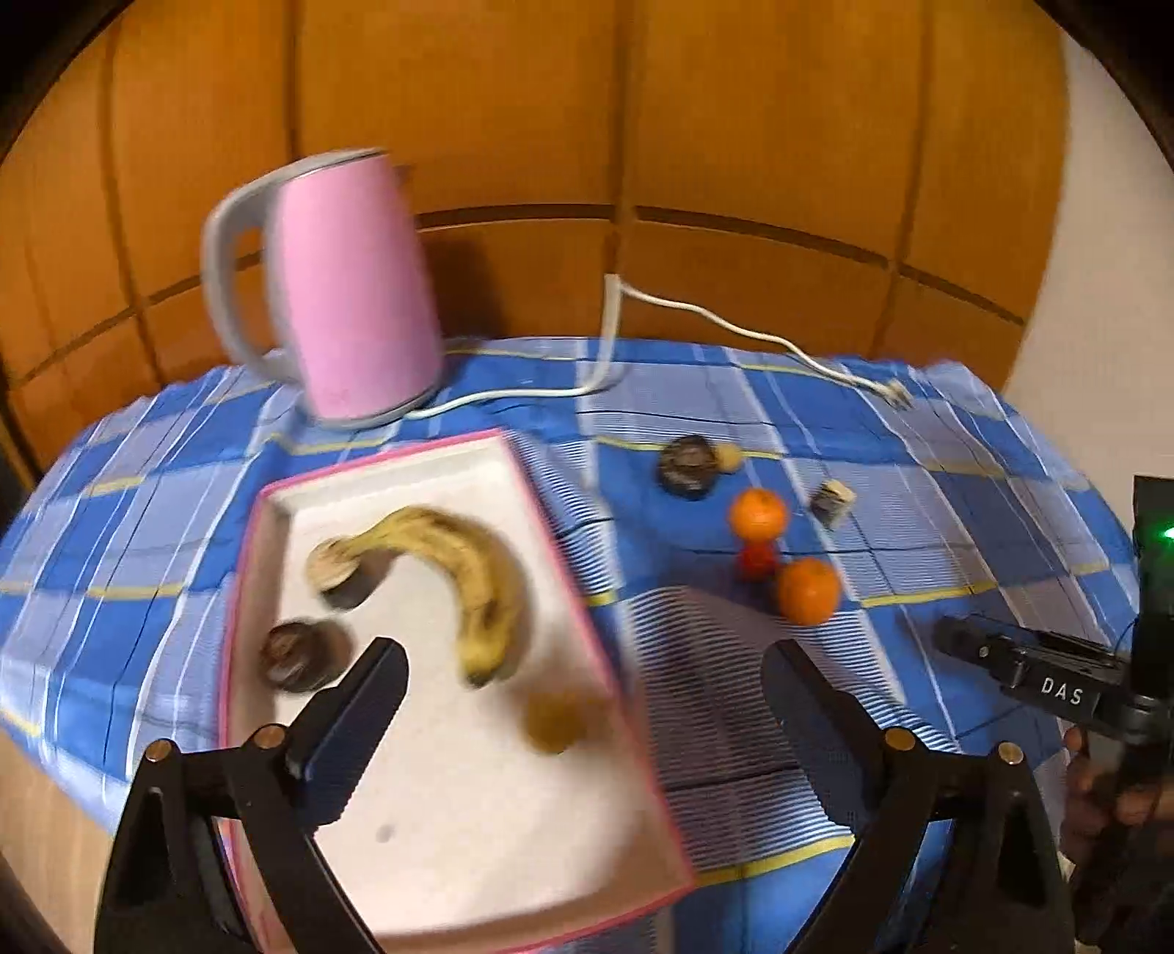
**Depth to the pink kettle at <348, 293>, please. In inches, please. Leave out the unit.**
11.1

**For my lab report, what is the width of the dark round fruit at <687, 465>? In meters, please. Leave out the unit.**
0.044

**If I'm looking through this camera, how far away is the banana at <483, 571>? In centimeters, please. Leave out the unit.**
22.2

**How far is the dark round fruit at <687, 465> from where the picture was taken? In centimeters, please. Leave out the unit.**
30.5

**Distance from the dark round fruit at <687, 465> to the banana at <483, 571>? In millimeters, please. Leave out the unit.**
160

